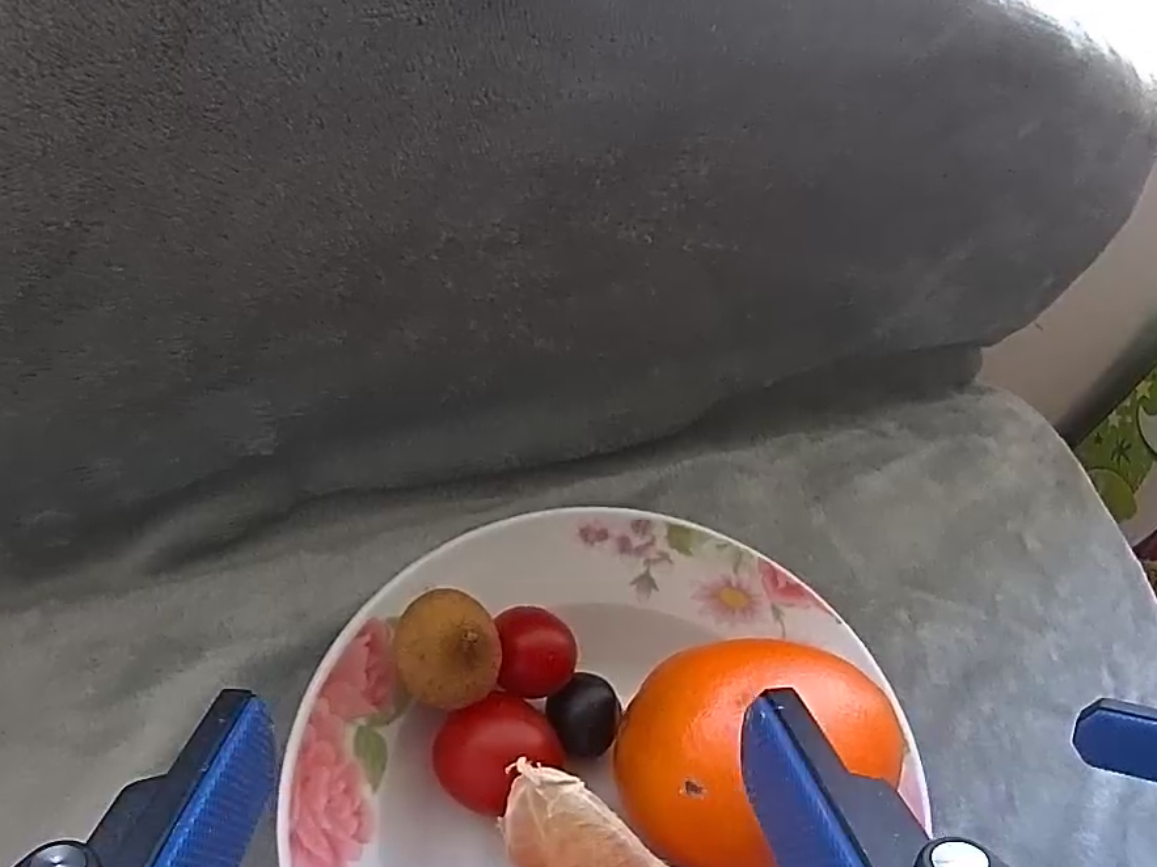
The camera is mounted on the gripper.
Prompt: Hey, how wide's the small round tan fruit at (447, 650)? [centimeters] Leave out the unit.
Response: 2.5

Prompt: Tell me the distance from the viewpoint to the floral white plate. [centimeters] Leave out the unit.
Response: 18.2

